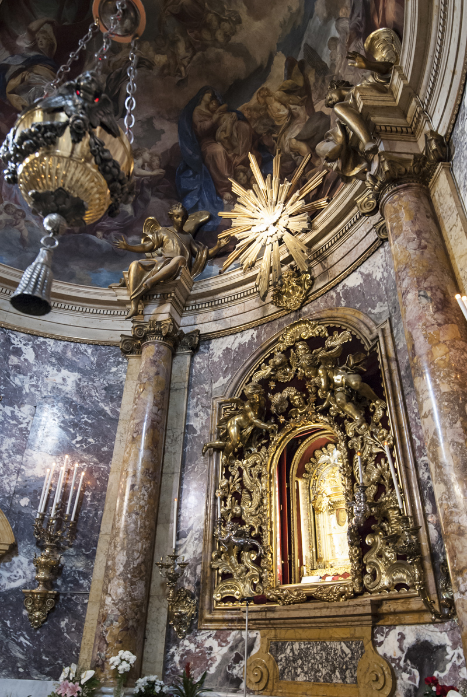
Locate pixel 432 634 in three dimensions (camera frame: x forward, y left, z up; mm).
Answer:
(4312, -1717, -2464)

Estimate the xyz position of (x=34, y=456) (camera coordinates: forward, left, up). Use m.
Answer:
(7.69, 3.05, -1.67)

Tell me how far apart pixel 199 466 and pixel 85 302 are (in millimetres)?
4051

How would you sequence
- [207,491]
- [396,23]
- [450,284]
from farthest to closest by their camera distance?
[207,491], [396,23], [450,284]

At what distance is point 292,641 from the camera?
544cm

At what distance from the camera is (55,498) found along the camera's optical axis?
23.6ft

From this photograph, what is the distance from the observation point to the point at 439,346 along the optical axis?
4.21 meters

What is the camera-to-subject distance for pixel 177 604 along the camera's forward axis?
6469 millimetres

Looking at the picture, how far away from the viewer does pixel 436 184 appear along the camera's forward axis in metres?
4.98

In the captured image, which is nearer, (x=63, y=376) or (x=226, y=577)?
(x=226, y=577)

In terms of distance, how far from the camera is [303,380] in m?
6.95

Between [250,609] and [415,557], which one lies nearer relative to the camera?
[415,557]

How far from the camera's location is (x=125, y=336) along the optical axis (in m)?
8.78

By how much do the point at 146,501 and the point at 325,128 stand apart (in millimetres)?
6603

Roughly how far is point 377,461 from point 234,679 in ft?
9.80

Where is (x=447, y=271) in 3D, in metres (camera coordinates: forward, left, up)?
(4.61, -1.97, 0.71)

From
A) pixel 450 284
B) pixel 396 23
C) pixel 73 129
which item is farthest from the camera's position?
pixel 396 23

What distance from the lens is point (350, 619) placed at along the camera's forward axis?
195 inches

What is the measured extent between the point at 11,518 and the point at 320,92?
841 cm

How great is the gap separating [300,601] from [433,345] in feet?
10.7

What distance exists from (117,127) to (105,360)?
222 inches

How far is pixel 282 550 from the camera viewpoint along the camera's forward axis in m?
6.27

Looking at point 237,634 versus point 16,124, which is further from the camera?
point 237,634
